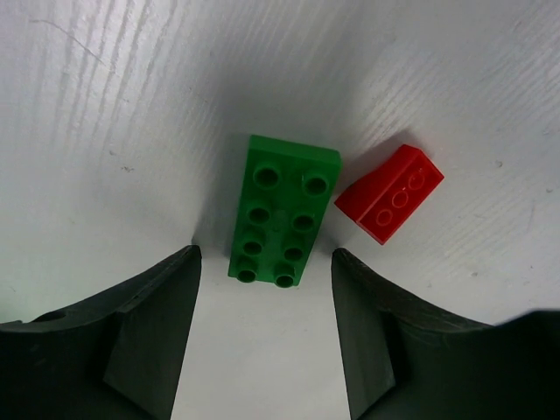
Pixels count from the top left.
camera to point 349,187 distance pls ~12.7 cm
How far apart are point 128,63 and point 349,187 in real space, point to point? ~8.4 cm
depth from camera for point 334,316 ~17.9 cm
